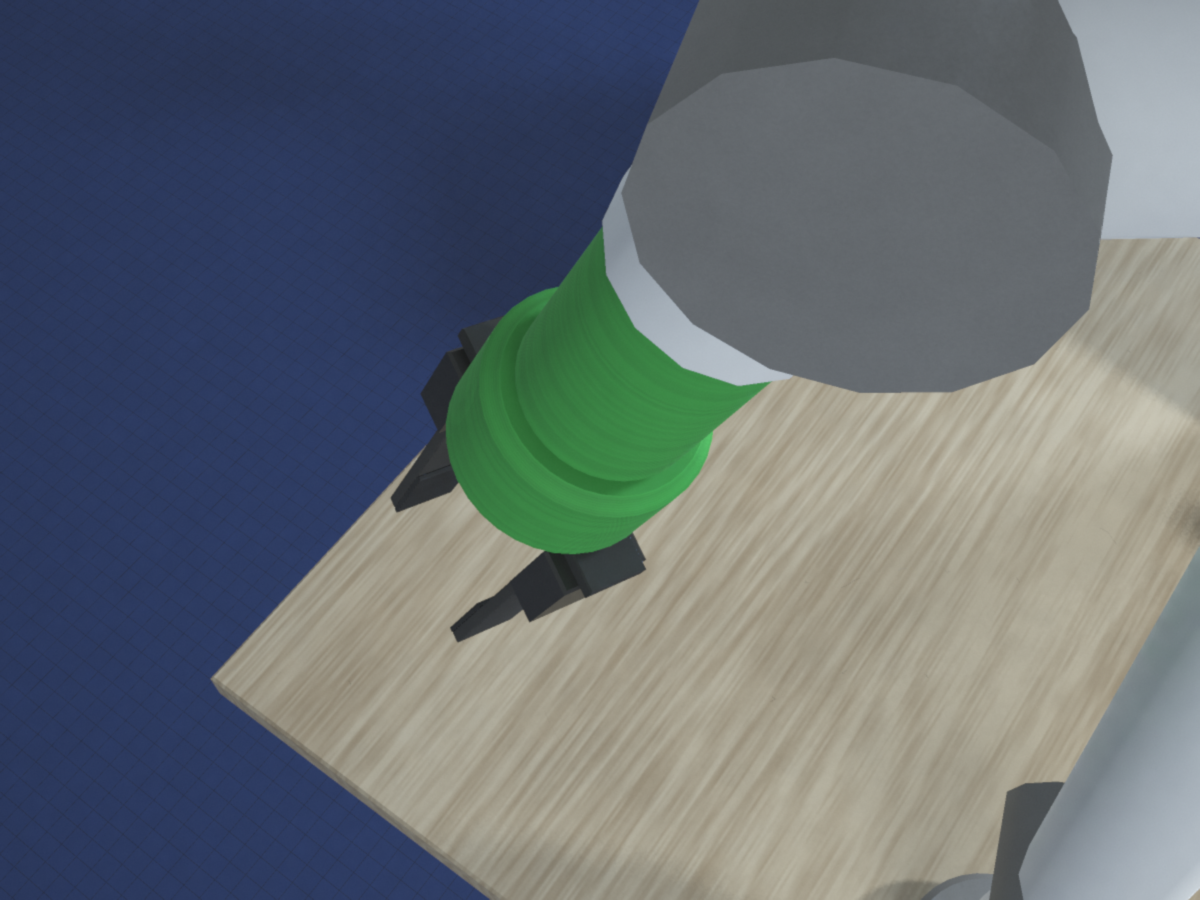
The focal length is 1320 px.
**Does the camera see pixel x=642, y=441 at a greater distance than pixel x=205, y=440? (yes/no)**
No.

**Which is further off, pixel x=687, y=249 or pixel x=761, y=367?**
Pixel x=761, y=367.

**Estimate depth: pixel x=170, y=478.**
76.8 in.

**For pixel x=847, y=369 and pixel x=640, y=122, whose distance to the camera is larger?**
Pixel x=640, y=122.

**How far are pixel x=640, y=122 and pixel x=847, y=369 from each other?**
85.3 in.

